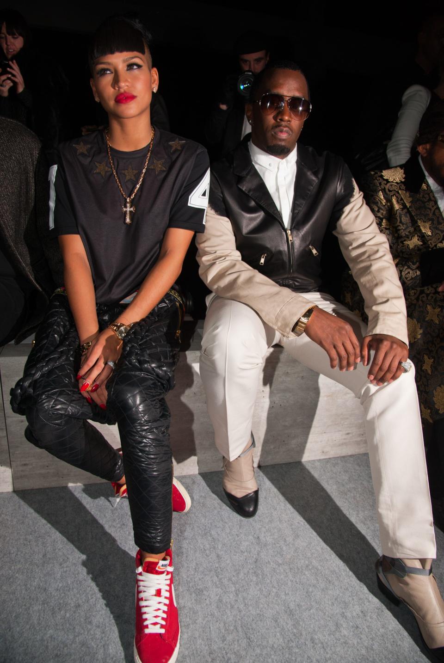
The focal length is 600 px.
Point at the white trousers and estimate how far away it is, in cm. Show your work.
Location: (379, 408)
Edges: (206, 316), (435, 547)
Size in the image = √((435 - 206)² + (547 - 316)²) = 325 px
True size ≈ 74.8 cm
Distance = focal length × true size / size in the image = 600 × 74.8 / 325 = 138.1 cm
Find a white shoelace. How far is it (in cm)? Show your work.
Location: (154, 601)
Edges: (153, 632), (154, 573)
Size in the image = √((154 - 153)² + (632 - 573)²) = 59 px
True size ≈ 12.0 cm
Distance = focal length × true size / size in the image = 600 × 12.0 / 59 = 122.0 cm
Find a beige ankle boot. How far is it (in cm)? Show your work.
Location: (242, 482)
Edges: (244, 517), (251, 434)
Size in the image = √((251 - 244)² + (517 - 434)²) = 83 px
True size ≈ 21.0 cm
Distance = focal length × true size / size in the image = 600 × 21.0 / 83 = 151.8 cm
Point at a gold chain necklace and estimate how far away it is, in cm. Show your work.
Location: (136, 187)
Edges: (107, 128), (129, 224)
Size in the image = √((129 - 107)² + (224 - 128)²) = 98 px
True size ≈ 23.5 cm
Distance = focal length × true size / size in the image = 600 × 23.5 / 98 = 143.9 cm
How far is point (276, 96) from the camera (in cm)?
151.3
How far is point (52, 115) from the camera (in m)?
2.003
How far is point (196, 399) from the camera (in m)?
1.575
